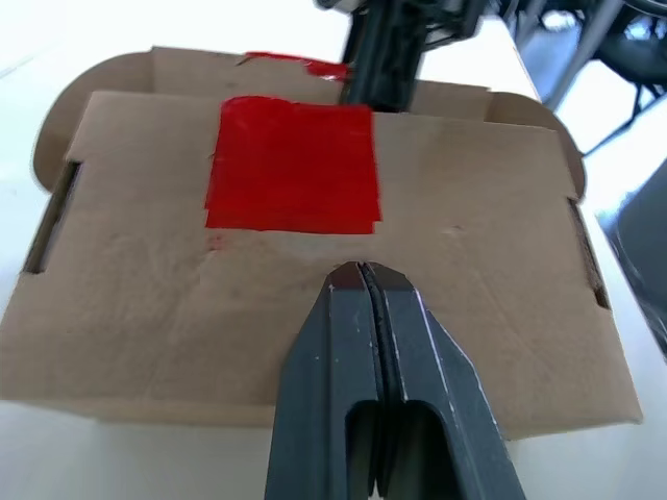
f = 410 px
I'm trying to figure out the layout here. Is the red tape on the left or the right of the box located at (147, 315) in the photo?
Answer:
right
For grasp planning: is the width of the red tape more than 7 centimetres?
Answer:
no
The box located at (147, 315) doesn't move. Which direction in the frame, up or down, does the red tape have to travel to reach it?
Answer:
down
